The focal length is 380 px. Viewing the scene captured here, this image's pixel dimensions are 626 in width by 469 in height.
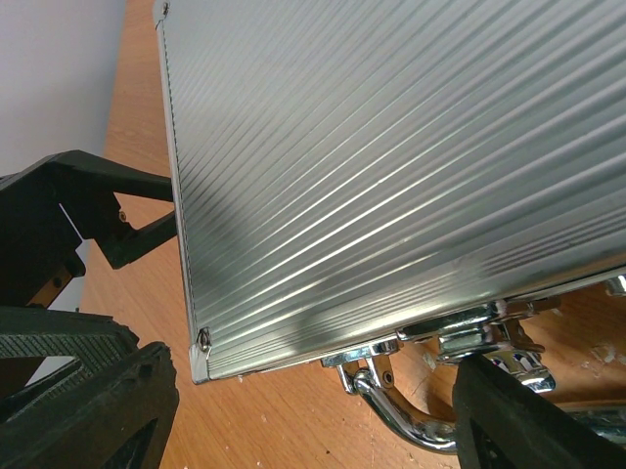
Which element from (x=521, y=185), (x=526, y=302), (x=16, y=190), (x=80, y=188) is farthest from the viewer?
(x=80, y=188)

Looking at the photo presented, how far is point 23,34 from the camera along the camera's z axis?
1.668 feet

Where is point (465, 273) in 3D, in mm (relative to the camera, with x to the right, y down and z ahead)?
(27, 7, 67)

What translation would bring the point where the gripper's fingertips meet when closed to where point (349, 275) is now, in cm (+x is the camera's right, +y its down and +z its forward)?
(0.7, -2.3, -0.7)

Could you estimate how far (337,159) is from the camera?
95mm

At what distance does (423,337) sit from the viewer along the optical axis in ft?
0.311

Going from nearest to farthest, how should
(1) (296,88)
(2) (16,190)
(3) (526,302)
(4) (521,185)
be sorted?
(4) (521,185)
(3) (526,302)
(1) (296,88)
(2) (16,190)

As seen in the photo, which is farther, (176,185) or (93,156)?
(93,156)

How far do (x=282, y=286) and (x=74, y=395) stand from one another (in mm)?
55

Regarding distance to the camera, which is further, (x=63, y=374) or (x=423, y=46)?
(x=63, y=374)

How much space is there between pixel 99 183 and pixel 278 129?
0.387 feet

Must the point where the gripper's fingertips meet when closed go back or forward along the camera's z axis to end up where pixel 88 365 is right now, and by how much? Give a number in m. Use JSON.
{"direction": "forward", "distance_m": 0.019}

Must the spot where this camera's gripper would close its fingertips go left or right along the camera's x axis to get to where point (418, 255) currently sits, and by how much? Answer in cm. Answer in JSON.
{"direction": "right", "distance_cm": 1.9}

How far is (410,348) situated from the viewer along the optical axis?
0.483 ft

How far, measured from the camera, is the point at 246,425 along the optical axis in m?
0.230

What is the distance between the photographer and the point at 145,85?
1.393ft

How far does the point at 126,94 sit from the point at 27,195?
36.1cm

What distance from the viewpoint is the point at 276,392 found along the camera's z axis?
0.690 ft

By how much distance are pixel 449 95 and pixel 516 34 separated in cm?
1.4

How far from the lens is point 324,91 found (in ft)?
0.332

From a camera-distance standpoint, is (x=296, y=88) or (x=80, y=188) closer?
(x=296, y=88)

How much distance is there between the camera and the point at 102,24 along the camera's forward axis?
554 mm

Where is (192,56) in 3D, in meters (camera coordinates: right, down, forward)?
(-0.054, -0.079, 0.170)

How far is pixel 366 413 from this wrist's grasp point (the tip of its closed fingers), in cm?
8.3

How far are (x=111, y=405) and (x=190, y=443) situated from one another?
10.27 inches

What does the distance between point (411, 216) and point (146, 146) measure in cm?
39.3

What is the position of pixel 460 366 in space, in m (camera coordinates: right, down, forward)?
(0.036, 0.032, 0.092)
